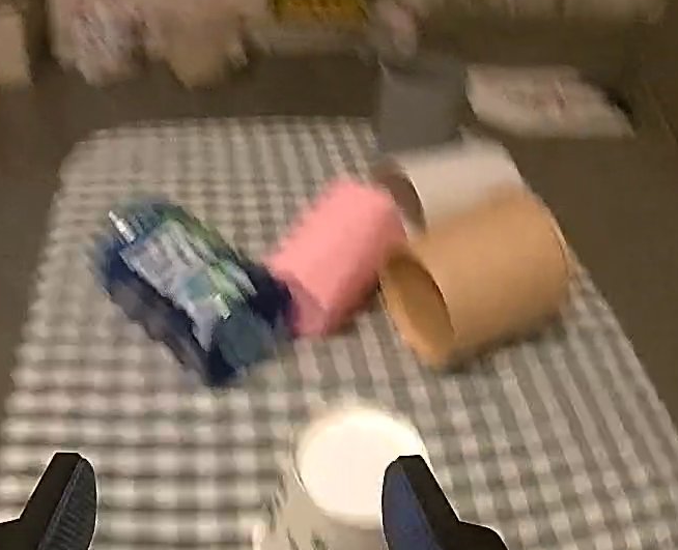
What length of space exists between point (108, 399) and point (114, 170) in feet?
0.792

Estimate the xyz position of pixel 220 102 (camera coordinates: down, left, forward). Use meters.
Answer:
(-0.491, 0.325, 1.738)

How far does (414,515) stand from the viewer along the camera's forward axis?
0.324 feet

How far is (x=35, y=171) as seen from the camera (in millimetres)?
1391

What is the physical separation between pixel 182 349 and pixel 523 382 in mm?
201

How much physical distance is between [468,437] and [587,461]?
72 millimetres

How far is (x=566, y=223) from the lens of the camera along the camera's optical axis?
35.23 inches

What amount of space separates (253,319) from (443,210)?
0.489 feet

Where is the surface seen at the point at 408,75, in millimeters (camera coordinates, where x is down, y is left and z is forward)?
(-159, -59, 494)

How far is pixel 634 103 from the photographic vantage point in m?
1.269

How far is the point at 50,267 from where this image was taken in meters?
0.401

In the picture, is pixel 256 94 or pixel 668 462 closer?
pixel 668 462

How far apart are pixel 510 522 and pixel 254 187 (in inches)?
12.60

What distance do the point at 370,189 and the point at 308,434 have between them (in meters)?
0.204

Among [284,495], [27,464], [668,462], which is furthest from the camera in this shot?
[668,462]

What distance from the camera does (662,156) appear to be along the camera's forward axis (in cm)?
111.1

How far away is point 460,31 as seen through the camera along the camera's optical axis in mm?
1201

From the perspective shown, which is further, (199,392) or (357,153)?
(357,153)

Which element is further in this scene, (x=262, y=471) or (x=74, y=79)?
(x=74, y=79)

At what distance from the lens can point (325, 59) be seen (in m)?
2.034

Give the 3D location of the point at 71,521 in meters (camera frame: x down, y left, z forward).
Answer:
(0.040, 0.042, 0.091)

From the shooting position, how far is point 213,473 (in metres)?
0.302

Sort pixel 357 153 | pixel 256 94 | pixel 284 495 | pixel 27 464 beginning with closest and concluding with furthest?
pixel 284 495, pixel 27 464, pixel 357 153, pixel 256 94
